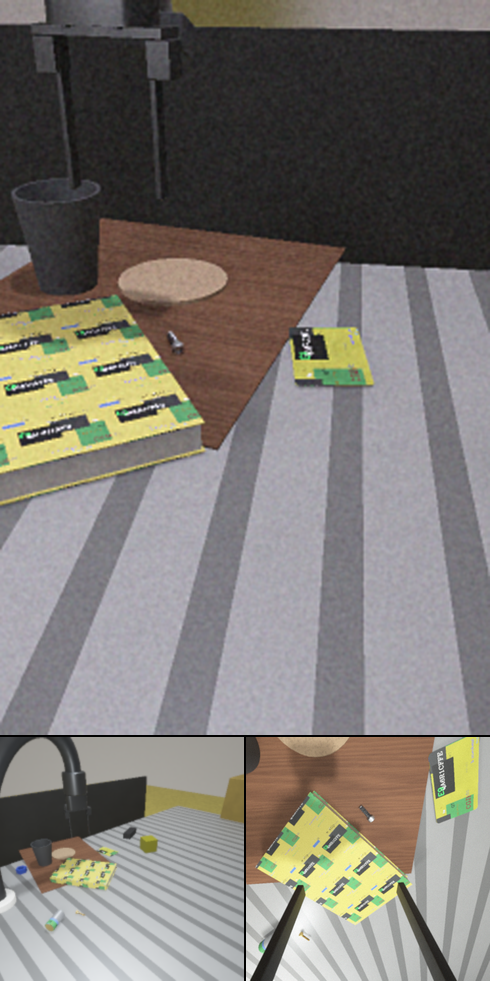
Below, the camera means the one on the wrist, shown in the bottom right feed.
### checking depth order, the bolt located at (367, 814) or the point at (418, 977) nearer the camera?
bolt located at (367, 814)

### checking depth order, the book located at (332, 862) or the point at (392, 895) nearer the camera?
book located at (332, 862)

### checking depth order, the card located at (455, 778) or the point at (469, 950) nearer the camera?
card located at (455, 778)

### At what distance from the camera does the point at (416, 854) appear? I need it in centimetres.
23.2

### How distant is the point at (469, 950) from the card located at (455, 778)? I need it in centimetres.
43.2

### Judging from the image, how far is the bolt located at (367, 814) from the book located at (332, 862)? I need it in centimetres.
8.0

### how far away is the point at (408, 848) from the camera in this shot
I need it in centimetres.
22.4

